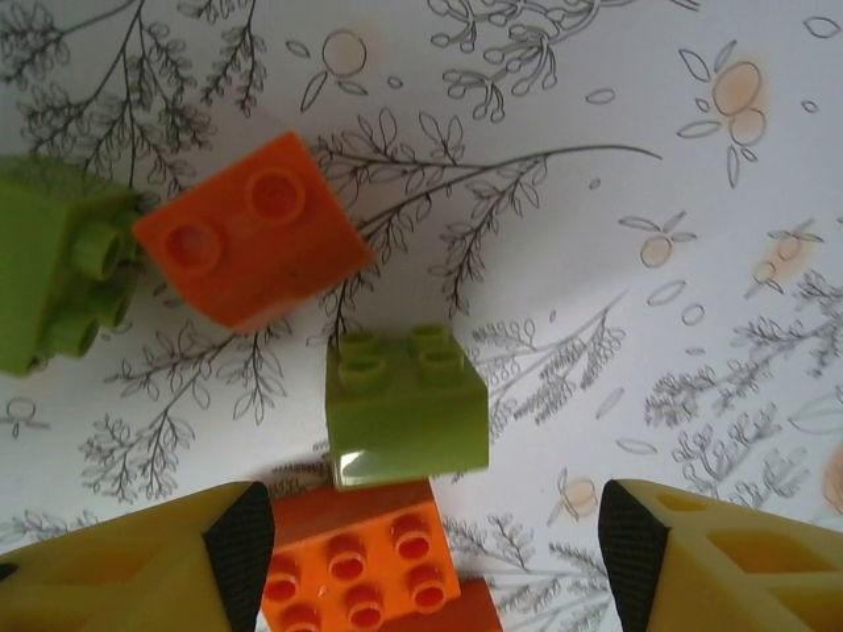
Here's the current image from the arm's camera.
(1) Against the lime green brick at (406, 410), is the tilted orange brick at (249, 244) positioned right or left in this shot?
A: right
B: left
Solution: B
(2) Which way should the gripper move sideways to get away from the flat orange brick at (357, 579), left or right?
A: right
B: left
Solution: A
